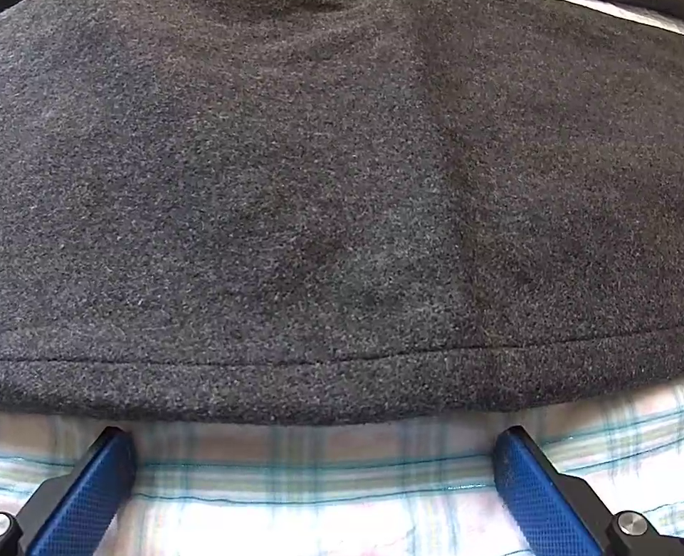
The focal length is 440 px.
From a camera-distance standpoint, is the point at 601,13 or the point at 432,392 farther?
the point at 601,13

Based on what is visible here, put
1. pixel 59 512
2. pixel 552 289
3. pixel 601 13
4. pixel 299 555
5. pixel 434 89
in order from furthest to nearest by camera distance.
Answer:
pixel 601 13 → pixel 434 89 → pixel 552 289 → pixel 299 555 → pixel 59 512

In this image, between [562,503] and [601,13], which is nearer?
[562,503]

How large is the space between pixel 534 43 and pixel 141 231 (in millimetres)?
183

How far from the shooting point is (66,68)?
14.1cm

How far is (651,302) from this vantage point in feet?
0.38

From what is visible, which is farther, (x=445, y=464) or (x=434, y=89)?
(x=434, y=89)

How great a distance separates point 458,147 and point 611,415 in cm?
9.6

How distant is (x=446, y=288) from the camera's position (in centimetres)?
10.8

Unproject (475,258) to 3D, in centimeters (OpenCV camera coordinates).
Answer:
(3.6, -0.6, 11.3)

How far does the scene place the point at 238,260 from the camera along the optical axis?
0.11m

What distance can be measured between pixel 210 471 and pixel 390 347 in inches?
2.18

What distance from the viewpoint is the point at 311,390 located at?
95 mm

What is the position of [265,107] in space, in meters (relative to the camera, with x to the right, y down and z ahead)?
(-0.024, -0.056, 0.135)

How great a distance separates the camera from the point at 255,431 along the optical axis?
4.21 inches

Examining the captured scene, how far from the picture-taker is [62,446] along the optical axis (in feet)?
0.32

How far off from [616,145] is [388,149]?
9.5 centimetres

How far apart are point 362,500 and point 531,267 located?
7.7 centimetres

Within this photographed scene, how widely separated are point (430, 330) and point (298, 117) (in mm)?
79

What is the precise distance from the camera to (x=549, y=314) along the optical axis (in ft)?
0.36

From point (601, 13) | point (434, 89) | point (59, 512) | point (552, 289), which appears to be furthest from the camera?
point (601, 13)

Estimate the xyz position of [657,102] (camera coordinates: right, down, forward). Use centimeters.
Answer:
(15.9, -9.1, 16.5)

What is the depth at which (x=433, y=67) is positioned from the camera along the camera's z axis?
0.15 metres
